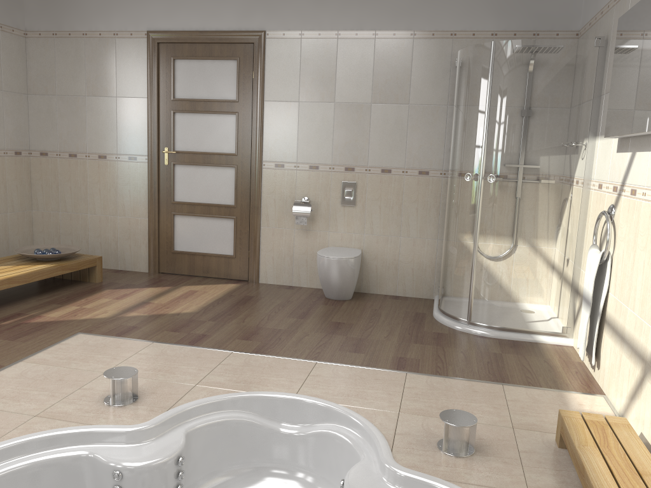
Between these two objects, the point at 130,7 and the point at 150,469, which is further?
the point at 130,7

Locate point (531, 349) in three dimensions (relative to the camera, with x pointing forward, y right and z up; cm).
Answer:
(353, 129, -66)

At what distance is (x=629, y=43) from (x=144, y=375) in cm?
286

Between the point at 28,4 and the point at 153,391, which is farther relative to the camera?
the point at 28,4

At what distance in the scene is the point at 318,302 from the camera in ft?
14.5

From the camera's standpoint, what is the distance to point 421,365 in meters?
3.18

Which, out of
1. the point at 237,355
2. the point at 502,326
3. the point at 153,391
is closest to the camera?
the point at 153,391

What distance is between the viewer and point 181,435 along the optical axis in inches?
93.8

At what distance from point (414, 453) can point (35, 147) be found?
4.64m

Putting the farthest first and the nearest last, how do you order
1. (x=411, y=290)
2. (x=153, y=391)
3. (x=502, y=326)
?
(x=411, y=290), (x=502, y=326), (x=153, y=391)

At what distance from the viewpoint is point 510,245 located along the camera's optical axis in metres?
3.65

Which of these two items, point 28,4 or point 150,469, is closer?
point 150,469

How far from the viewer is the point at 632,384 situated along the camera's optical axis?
2.51m

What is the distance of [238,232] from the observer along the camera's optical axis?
4974mm

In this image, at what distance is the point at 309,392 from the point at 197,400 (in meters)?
0.54

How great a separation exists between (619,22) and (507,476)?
227cm

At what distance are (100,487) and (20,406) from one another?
22.9 inches

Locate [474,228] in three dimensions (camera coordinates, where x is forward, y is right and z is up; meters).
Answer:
(3.76, 0.99, 0.10)

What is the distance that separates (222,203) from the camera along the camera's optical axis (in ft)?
16.4

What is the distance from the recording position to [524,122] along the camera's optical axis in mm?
3524

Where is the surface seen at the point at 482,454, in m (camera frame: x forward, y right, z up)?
(2.24, 0.62, -0.84)

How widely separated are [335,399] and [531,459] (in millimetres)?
904

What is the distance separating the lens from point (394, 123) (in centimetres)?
454
